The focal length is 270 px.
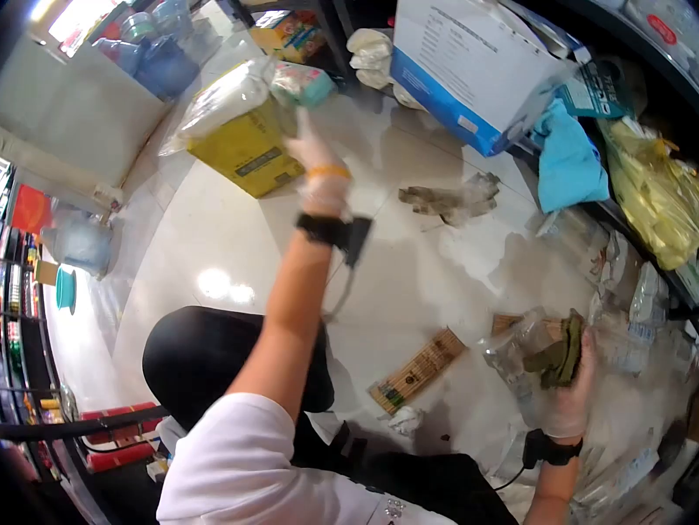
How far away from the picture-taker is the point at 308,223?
13.31 inches

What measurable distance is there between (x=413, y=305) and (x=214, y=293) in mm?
616

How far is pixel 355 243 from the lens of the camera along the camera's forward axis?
1.195 feet

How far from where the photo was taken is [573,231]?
1.530 ft

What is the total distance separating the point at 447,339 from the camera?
56.2 centimetres

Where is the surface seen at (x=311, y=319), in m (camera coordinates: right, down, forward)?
(-0.049, 0.072, 0.333)

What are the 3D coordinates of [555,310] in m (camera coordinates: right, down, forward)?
(0.473, 0.115, 0.479)

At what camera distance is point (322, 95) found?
0.655 m

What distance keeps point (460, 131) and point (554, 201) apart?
0.952 feet

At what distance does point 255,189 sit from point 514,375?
83.0 centimetres

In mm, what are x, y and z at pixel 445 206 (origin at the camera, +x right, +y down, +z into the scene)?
(229, -135, 606)

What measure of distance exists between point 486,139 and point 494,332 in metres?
0.410

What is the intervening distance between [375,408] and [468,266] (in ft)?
1.342

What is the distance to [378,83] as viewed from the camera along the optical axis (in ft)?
1.740

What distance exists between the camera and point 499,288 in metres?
0.546

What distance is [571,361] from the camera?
9.93 inches

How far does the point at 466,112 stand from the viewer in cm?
37.6

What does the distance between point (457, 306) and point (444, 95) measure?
45.6 cm

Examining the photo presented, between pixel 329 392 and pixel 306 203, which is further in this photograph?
pixel 329 392
